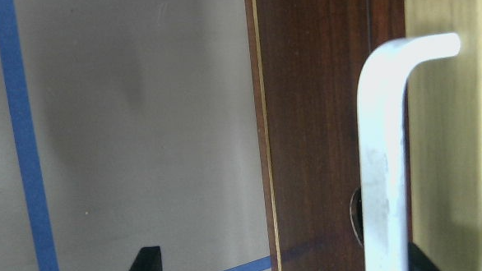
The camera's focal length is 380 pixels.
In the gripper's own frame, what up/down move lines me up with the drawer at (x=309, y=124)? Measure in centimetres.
up 4.7 centimetres
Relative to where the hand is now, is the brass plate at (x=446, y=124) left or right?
right
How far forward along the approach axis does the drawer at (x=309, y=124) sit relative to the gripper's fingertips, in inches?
2.3 inches
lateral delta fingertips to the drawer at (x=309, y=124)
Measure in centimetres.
right 2.3 centimetres
